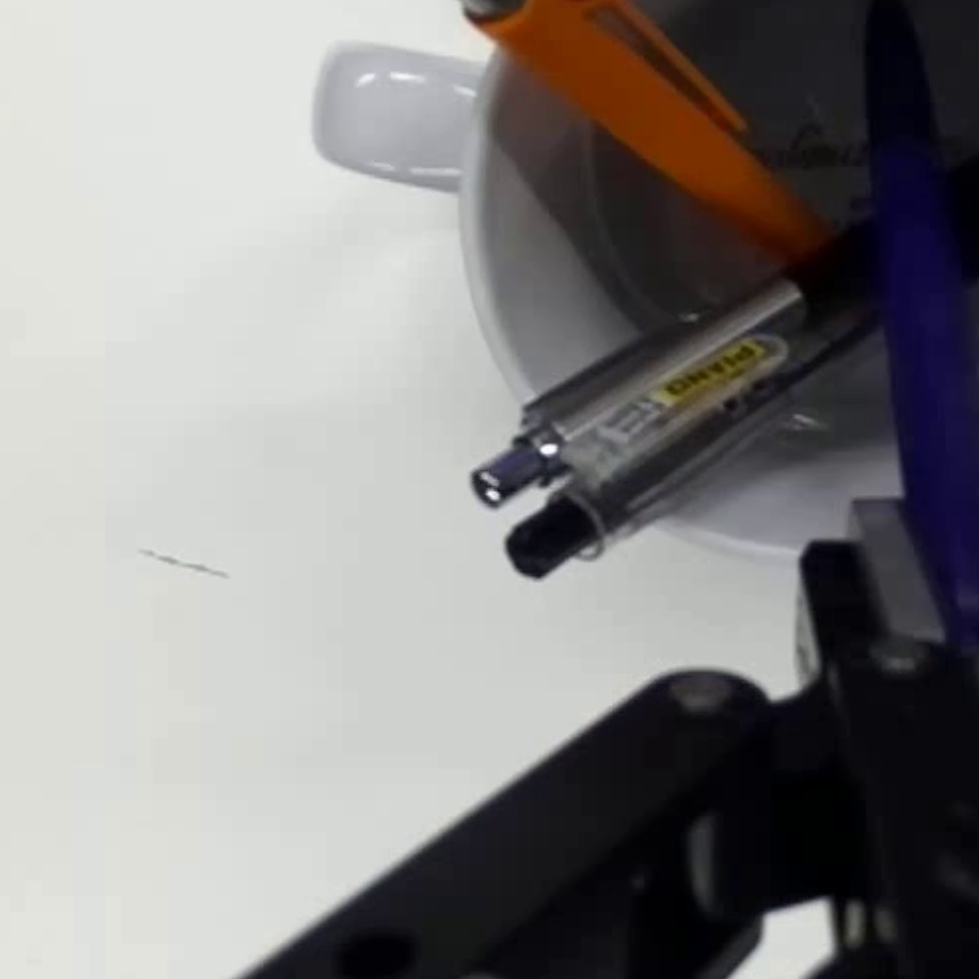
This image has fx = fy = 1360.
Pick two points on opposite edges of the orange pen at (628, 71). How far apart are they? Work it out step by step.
Real size ≈ 1.4 cm
Edge pixels: (592, 118), (661, 31)
Size in the image = √((661 − 592)² + (118 − 31)²) = 111 px
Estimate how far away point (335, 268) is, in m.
0.280
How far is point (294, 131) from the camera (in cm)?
27.5
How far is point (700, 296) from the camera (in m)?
0.234
